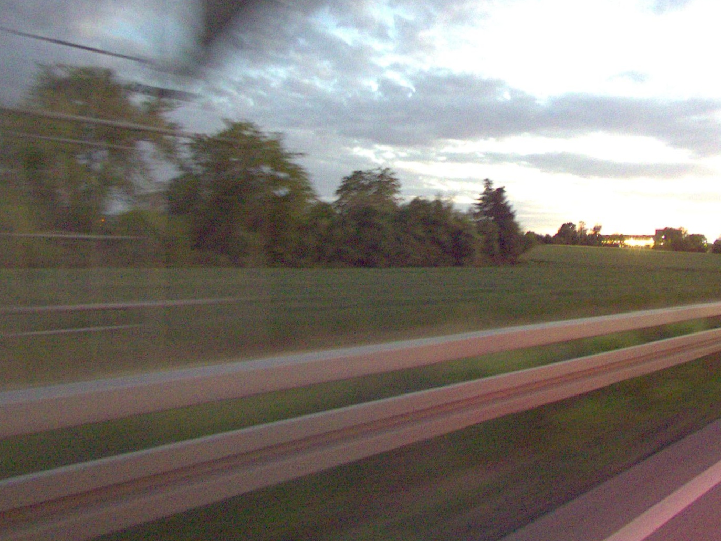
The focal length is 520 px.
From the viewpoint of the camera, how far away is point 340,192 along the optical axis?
217ft

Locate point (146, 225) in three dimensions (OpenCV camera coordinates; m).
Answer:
(-13.22, -2.72, 33.43)

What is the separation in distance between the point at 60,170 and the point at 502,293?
3007 centimetres

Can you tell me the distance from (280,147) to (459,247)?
20002 millimetres

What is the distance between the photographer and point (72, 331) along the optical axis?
11.3 m

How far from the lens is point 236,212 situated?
3794 cm

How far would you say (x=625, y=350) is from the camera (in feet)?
28.3

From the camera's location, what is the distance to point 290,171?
40.2m

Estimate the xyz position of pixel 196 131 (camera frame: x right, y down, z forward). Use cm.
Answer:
(-100, -82, 326)

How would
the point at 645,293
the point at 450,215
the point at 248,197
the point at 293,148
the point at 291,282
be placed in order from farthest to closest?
the point at 450,215
the point at 293,148
the point at 248,197
the point at 645,293
the point at 291,282

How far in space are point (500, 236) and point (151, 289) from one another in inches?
1732

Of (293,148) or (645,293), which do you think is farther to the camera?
(293,148)

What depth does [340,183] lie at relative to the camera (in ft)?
226

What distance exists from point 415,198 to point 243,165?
55.6 ft

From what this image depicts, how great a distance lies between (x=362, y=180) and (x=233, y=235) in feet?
108

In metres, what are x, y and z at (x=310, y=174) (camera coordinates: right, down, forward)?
(-3.90, -7.32, 41.39)

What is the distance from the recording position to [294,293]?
1845 centimetres

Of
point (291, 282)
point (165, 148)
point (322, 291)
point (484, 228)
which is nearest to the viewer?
point (322, 291)

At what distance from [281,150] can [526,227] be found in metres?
29.7

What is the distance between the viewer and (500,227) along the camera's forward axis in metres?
56.8

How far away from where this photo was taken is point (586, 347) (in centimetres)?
866

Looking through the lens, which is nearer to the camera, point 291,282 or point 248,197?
point 291,282

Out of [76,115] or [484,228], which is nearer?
[76,115]
